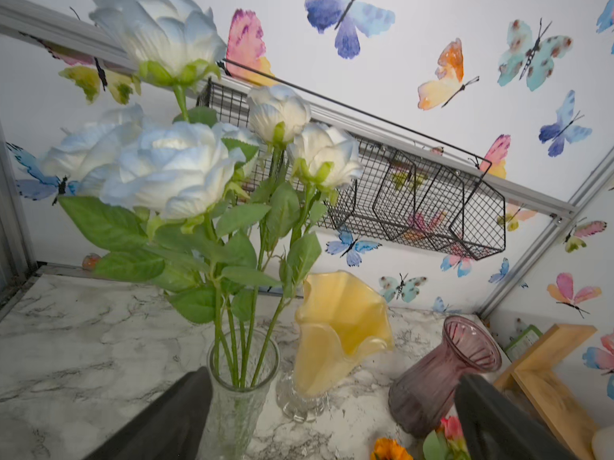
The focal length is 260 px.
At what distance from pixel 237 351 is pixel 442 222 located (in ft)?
1.797

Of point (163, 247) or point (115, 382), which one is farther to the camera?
point (115, 382)

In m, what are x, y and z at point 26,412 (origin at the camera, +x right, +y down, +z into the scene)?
(-0.362, 0.222, 0.378)

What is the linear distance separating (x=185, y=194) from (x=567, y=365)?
94.7 centimetres

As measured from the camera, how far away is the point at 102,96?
0.422 m

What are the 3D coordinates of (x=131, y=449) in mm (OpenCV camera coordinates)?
(-42, 49, 67)

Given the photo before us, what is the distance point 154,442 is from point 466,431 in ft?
0.305

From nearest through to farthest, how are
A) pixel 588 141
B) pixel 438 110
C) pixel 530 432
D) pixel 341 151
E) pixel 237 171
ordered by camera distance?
1. pixel 530 432
2. pixel 237 171
3. pixel 341 151
4. pixel 438 110
5. pixel 588 141

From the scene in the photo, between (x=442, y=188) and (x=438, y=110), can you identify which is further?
(x=442, y=188)

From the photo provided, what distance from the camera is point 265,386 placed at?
291mm

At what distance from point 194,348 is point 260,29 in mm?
507

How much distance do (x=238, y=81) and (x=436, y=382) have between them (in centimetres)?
54.7

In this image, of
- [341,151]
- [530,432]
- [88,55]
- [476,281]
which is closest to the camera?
[530,432]

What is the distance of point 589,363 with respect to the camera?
1.911ft

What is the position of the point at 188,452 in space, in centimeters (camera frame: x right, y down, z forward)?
(-3.8, 6.8, 8.9)

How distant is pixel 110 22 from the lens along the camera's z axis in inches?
7.29

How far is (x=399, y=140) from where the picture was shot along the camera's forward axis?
50.2cm

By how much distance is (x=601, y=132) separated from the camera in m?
0.556

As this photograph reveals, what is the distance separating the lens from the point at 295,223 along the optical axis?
283 millimetres

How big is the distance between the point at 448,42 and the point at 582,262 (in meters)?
0.635

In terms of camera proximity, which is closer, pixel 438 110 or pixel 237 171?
pixel 237 171

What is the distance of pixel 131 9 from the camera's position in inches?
7.32

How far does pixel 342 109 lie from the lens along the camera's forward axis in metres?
0.468
